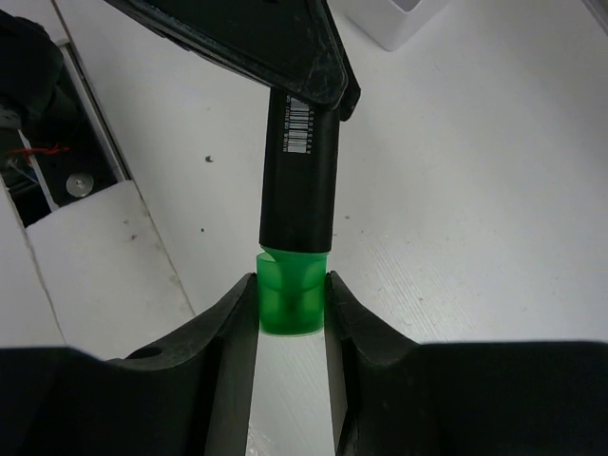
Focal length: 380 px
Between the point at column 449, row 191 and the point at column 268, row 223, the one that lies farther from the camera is the point at column 449, row 191.
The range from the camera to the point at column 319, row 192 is 130 millimetres.
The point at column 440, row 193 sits 472 millimetres from the camera.
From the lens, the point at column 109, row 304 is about 407 millimetres away.
